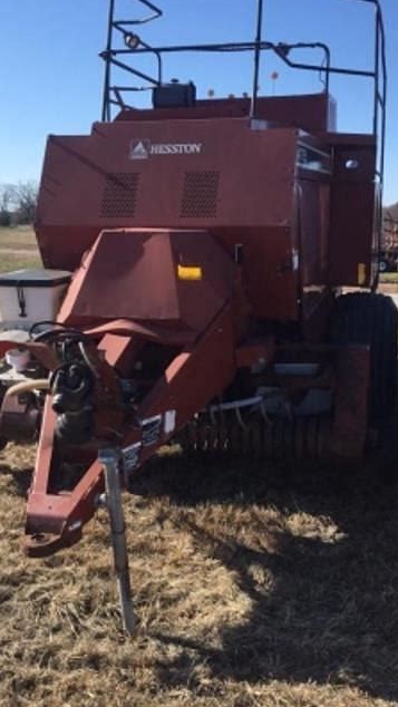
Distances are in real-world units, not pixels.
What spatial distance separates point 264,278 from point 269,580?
1.52 meters

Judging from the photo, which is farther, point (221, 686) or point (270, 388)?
point (270, 388)

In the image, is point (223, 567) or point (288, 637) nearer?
point (288, 637)

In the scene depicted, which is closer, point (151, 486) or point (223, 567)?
point (223, 567)

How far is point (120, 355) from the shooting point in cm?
358

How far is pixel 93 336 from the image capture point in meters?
3.79

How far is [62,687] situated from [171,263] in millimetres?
1894

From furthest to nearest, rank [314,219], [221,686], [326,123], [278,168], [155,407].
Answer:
[326,123] → [314,219] → [278,168] → [155,407] → [221,686]

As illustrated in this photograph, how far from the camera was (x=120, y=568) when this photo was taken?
9.97 feet

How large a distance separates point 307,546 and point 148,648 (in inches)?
46.3

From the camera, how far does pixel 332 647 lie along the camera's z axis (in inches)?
123

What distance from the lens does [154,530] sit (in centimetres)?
413

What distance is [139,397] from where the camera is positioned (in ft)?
12.3

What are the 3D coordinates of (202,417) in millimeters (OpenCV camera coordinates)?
(19, 358, 4686)

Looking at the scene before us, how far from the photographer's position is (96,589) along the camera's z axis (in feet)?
11.3

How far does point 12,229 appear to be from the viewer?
217 ft

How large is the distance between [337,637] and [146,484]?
1.78m

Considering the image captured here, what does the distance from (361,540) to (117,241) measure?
1.86 metres

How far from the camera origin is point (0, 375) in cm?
432

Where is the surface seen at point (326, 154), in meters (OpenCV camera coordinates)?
(0.80, -1.26, 5.27)

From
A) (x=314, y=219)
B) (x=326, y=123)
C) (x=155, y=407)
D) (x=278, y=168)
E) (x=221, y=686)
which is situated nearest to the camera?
(x=221, y=686)

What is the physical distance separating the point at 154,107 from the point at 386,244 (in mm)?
18135

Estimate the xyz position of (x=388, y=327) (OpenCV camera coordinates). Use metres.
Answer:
(1.17, -0.16, 5.18)
